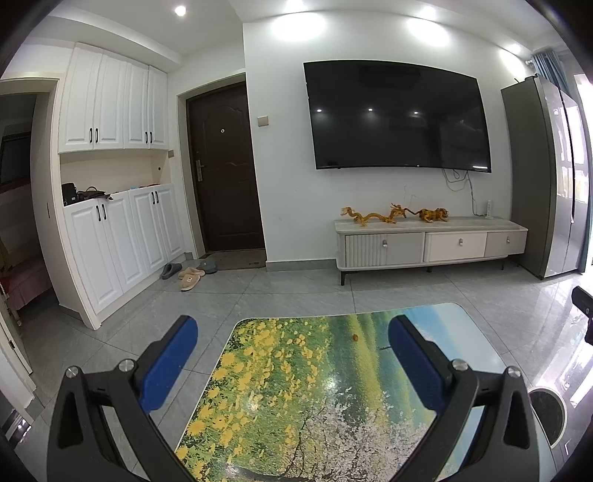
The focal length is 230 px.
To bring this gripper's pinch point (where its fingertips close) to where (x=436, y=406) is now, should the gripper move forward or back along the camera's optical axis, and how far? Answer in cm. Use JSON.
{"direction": "back", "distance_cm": 7.4}

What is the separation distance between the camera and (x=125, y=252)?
1.607 m

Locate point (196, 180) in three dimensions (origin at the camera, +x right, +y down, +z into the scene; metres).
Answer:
(-1.175, -0.847, 2.507)

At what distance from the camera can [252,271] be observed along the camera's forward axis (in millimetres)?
2053

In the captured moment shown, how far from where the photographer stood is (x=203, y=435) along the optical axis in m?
0.249

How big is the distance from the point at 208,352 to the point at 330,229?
126.8 centimetres

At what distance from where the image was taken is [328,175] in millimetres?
1665

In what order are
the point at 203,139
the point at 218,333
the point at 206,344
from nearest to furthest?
the point at 206,344 < the point at 218,333 < the point at 203,139

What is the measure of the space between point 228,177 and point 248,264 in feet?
3.394

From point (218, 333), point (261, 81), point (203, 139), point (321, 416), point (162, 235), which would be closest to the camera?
point (321, 416)

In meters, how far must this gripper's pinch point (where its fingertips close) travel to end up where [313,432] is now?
0.269

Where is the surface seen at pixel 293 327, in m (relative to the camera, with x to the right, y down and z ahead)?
(0.000, 0.182, 0.516)

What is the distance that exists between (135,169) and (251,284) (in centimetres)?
180.9

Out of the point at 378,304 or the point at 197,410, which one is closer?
the point at 197,410

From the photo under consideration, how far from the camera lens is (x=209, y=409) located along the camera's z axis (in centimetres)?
30.3

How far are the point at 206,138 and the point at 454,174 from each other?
102.93 inches

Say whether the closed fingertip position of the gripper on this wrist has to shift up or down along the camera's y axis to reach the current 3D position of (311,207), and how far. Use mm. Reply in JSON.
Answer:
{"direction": "up", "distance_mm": 370}

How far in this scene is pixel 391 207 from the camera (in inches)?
63.10

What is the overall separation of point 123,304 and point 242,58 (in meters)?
2.702

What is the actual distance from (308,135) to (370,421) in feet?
5.776

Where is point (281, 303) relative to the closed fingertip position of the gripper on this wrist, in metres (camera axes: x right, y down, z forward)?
(-0.078, 0.321, 1.358)

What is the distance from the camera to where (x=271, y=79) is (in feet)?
4.871

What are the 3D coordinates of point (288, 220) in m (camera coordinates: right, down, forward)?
(-0.044, -0.244, 1.845)

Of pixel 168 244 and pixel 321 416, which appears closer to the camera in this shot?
pixel 321 416

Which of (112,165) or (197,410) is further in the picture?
(112,165)

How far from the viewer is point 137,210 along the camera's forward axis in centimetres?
176.3

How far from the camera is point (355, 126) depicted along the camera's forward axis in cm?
145.8
